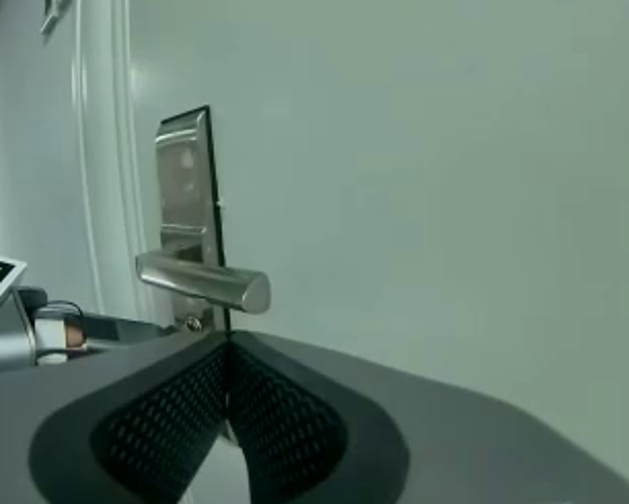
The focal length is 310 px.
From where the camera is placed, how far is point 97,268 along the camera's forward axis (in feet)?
1.118

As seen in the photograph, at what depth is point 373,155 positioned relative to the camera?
172 millimetres

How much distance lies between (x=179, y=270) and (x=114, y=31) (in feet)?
1.008

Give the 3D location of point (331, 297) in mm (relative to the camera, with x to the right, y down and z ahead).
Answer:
(12, 30, 211)

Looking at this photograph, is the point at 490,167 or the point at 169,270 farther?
the point at 169,270

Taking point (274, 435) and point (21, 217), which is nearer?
point (274, 435)

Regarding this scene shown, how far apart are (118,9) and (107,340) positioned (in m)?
0.364

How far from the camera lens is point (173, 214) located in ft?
0.861

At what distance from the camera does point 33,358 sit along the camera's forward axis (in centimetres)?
14.4

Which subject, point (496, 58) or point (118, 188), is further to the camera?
point (118, 188)

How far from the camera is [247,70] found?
195 mm

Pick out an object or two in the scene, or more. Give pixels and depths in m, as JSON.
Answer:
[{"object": "handle", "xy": [202, 282], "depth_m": 0.179}]

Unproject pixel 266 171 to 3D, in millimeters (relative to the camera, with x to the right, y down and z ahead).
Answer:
(-33, -56, 211)

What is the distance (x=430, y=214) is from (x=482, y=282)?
0.143ft

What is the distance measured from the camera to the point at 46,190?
0.500 meters

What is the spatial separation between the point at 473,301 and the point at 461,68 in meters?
0.116

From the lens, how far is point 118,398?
0.063 metres

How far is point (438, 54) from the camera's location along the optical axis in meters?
0.138
